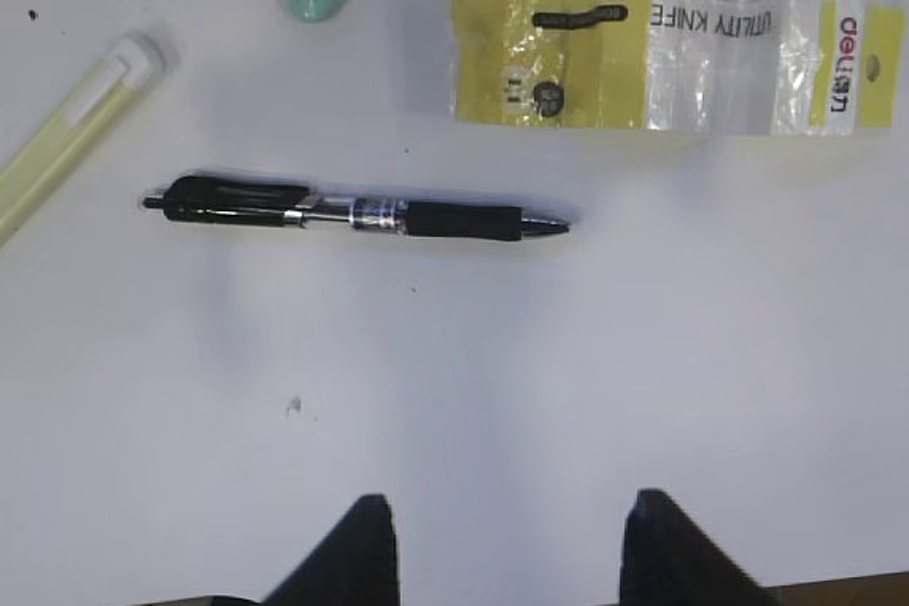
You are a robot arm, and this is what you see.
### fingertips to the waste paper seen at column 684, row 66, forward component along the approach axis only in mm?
147

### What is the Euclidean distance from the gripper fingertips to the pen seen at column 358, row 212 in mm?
164

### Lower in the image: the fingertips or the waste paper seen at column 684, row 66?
the fingertips

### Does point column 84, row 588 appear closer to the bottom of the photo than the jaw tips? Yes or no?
yes

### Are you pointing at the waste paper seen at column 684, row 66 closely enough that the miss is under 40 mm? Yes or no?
no

